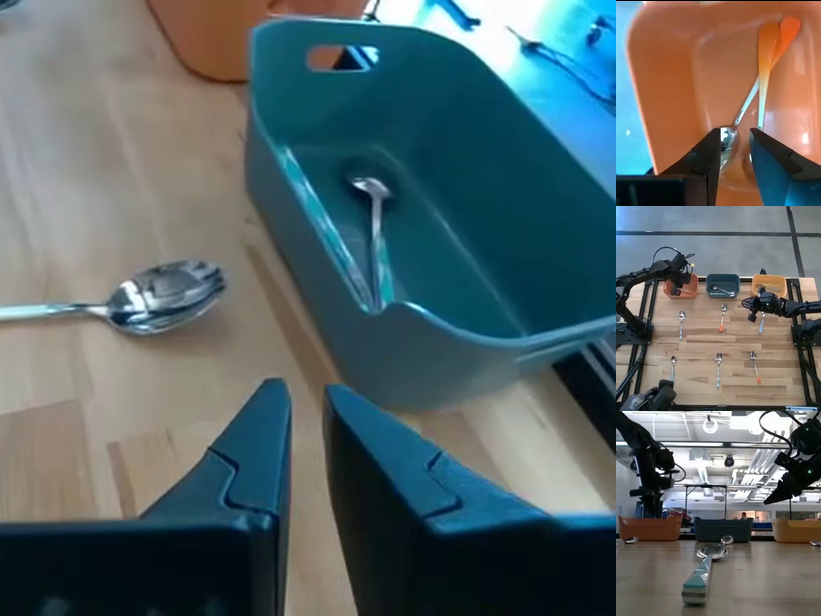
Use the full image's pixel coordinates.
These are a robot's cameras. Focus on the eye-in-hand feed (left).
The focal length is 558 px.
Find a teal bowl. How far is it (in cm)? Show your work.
Position in the image: (514, 257)
Endpoints: (281, 256), (541, 126)
Size in the image = √((541 - 281)² + (256 - 126)²) = 291 px
True size ≈ 15.1 cm
Depth = focal length × true size / size in the image = 558 × 15.1 / 291 = 29.0 cm
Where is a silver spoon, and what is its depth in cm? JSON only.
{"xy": [375, 212], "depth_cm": 31.9}
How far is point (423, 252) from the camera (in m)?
0.319
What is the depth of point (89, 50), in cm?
36.1
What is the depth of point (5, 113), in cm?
30.5
